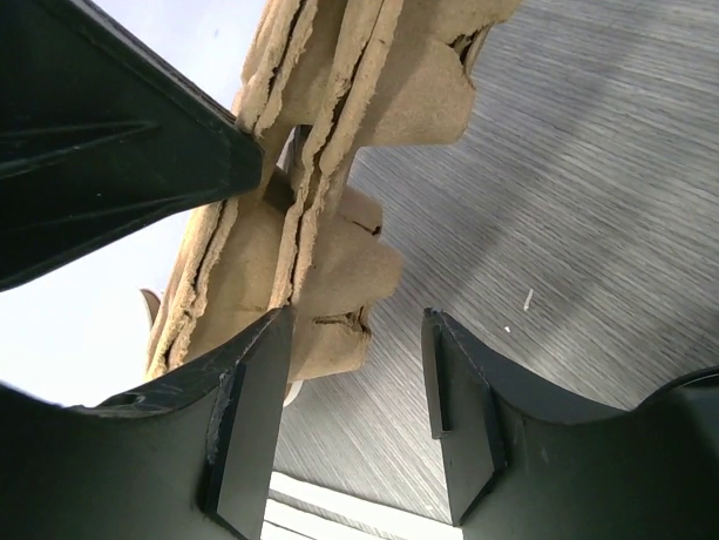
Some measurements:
In three-dimensional space, how far apart are the surface at (x=558, y=140) and the surface at (x=20, y=66)? -> 21.4 cm
closer to camera: the surface at (x=332, y=66) or the surface at (x=485, y=85)? -> the surface at (x=332, y=66)
What's the camera's distance to the surface at (x=20, y=66)? -> 8.1 cm
